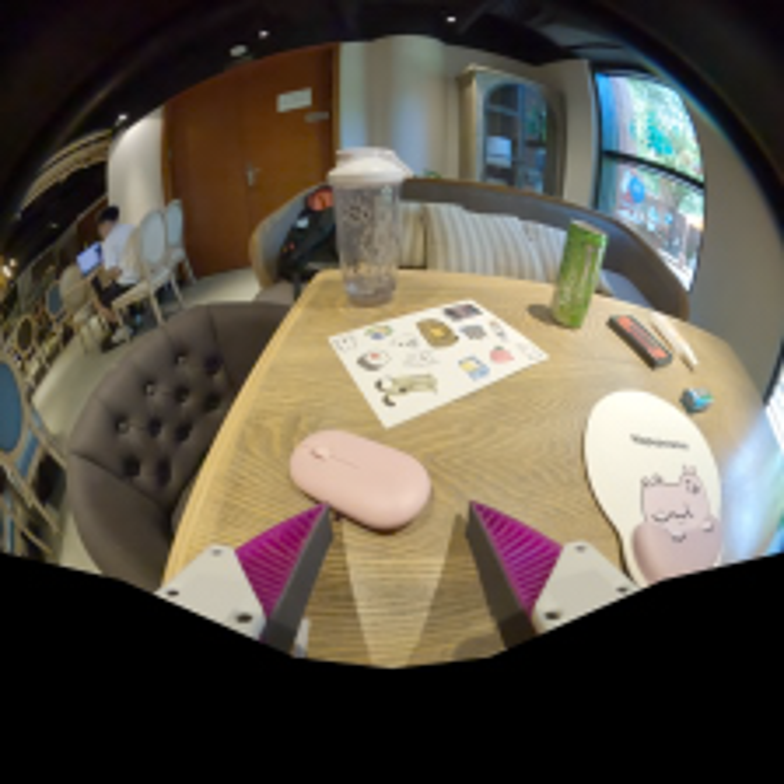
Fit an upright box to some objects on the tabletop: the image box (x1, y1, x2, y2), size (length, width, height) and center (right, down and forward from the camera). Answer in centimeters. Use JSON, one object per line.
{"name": "pink computer mouse", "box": [290, 430, 430, 532], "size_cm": [9.7, 5.3, 3.0], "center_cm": [-2.3, 6.1, 20.5]}

